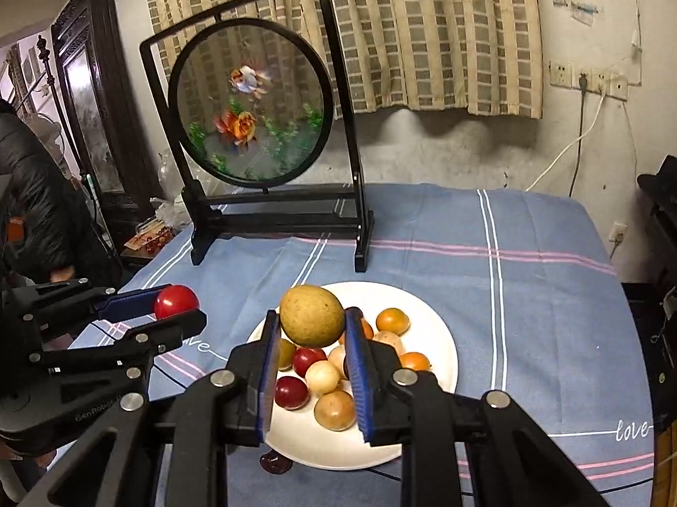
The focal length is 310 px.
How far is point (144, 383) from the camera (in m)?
0.11
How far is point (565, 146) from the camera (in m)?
0.78
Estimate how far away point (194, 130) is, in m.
0.51
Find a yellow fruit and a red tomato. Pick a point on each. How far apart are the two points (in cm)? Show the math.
Yellow fruit: pixel (312, 313), depth ≈ 11.6 cm
Red tomato: pixel (174, 299), depth ≈ 17.5 cm
Difference in the image plane ≈ 8.6 cm
Depth difference = 17.5 − 11.6 = 5.9 cm
Total distance = √(difference in the image plane² + depth difference²) = √(8.6² + 5.9²) = 10.4 cm
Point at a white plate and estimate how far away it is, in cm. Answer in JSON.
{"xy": [294, 435], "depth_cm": 28.6}
